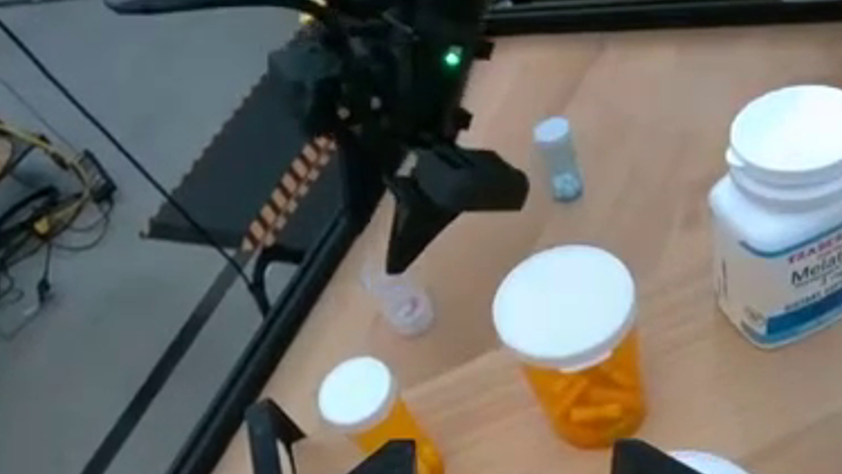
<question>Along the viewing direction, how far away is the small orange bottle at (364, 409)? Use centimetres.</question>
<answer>~23.6 cm.</answer>
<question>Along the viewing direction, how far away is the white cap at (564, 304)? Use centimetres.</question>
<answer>~22.7 cm.</answer>
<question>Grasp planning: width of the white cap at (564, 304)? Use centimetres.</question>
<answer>~4.5 cm.</answer>
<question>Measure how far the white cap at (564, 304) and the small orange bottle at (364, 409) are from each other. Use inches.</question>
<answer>~2.8 in.</answer>
